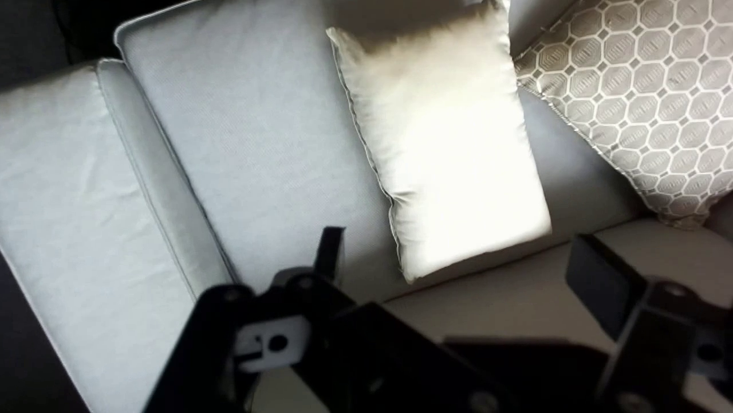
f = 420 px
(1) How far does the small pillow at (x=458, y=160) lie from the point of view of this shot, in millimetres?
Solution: around 644 mm
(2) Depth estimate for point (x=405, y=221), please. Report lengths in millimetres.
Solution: around 696 mm
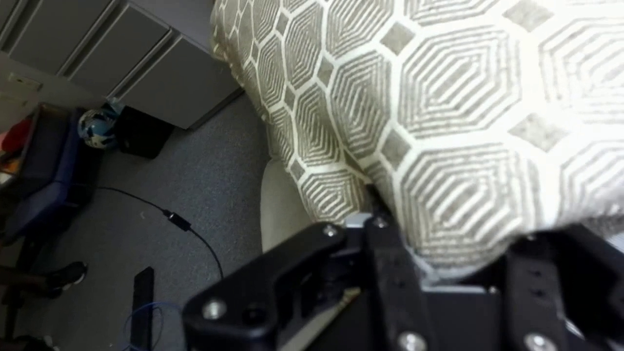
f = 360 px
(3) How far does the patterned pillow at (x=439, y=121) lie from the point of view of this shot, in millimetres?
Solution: around 126 mm
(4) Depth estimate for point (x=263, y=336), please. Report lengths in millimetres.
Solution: around 87 mm
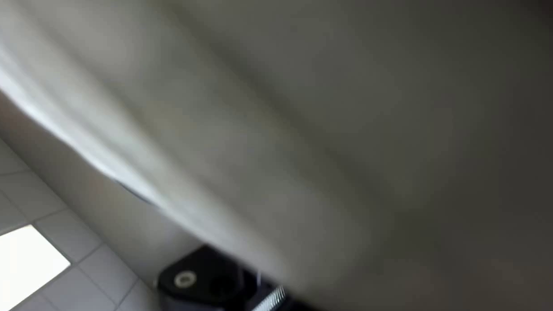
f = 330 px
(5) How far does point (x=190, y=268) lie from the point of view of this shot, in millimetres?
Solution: around 89 mm
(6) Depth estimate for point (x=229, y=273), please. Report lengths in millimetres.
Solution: around 89 mm
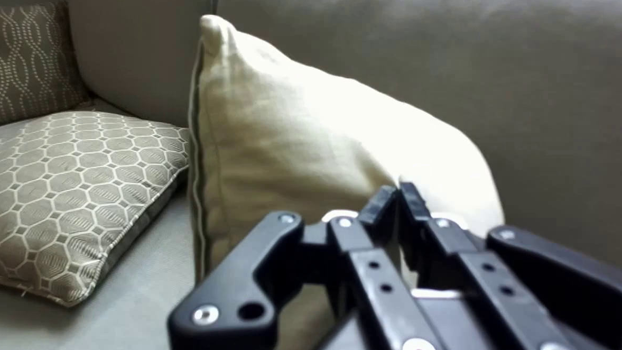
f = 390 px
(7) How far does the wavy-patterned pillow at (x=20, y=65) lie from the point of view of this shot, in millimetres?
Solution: around 1259 mm
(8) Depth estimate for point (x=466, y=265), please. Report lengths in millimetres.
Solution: around 97 mm
